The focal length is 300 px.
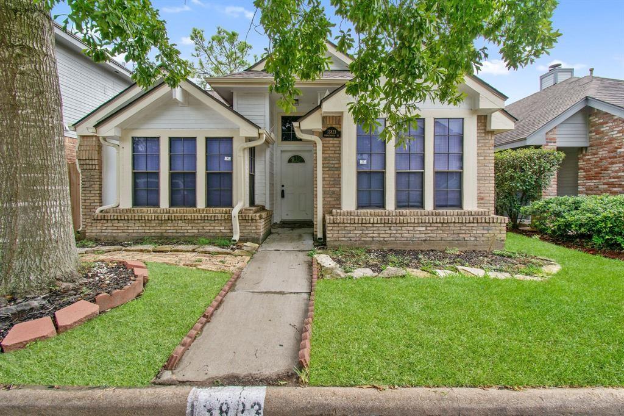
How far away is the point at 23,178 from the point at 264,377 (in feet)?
11.8

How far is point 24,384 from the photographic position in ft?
7.46

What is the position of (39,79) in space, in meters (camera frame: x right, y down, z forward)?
(-3.26, -1.53, 3.64)

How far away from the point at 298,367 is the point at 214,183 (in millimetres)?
5807

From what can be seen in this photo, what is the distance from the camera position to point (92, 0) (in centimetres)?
351

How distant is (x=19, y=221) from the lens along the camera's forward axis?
3.53m

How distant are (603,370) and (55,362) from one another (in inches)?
175

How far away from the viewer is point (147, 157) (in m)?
7.40

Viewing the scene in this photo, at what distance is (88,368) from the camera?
245 cm

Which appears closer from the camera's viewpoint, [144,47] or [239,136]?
[144,47]

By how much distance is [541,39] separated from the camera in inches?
151

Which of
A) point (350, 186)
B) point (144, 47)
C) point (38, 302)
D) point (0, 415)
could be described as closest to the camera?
point (0, 415)

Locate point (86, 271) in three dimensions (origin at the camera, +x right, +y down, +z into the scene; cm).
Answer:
(-307, 86, 416)

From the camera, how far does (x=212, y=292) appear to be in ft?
13.5

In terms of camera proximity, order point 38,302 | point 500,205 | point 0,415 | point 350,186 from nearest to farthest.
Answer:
1. point 0,415
2. point 38,302
3. point 350,186
4. point 500,205

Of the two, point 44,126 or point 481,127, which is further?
point 481,127

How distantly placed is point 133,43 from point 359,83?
3.08 m

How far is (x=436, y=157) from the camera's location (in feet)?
21.7

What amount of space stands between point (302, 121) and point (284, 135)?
2994mm

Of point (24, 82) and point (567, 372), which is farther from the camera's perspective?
point (24, 82)

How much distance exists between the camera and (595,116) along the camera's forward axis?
10086 millimetres

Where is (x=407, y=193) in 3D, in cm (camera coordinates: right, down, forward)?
(210, -33, 670)

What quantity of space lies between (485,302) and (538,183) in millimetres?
7302
